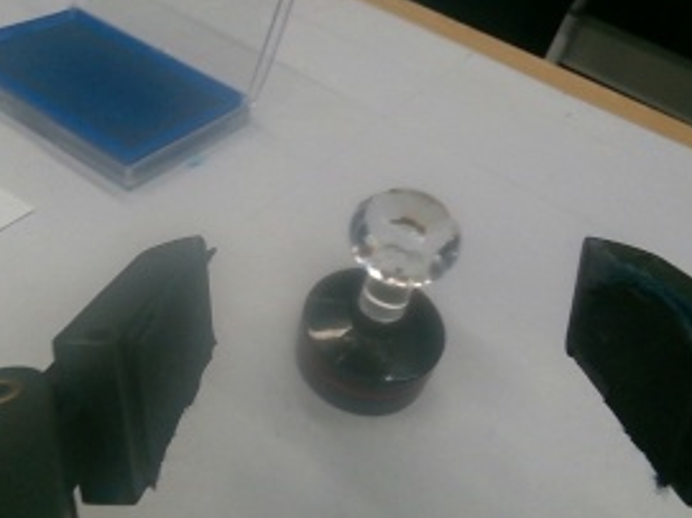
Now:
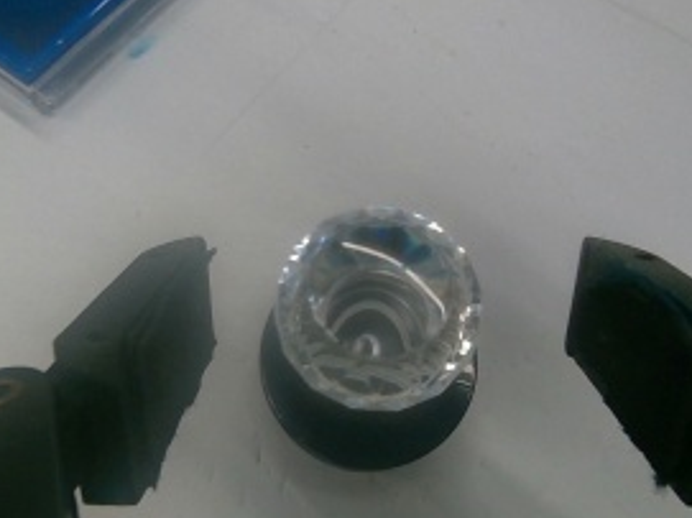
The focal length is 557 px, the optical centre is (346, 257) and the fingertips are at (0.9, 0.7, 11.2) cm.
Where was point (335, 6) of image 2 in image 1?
[331, 155]
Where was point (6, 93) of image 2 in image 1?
[101, 177]
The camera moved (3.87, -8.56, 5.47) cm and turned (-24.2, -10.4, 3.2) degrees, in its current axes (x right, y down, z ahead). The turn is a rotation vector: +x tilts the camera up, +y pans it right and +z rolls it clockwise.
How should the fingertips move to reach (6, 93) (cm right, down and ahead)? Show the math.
In image 1: (101, 177)
Lens distortion: small
With the camera's turn undone = (101, 177) rotated by (24.2, 10.4, -3.2) degrees = (176, -67)
Shift in x = 176 - 6 = 170 px
Pixels from centre = 176 - 346 = -170 px
Depth = (focal length · move right - pixels from centre · move ahead) / shift = (557 · 3.87 - (-170) · 5.47) / 170 = (2155.59 - (-929.9)) / 170 = 3085.49 / 170 = 18.1 cm
Right of the camera = (x - centre x) · depth / focal length = (6 - 346) · 18.1 / 557 = -11.0 cm
Down from the camera = (y - centre y) · depth / focal length = (93 - 257) · 18.1 / 557 = -5.3 cm
Offset = (right, down, depth) - fingertips = (-11.0, -5.3, 18.1) - (0.9, 0.7, 11.2) = (-11.9, -6.0, 6.9) cm
Between the fingers? no
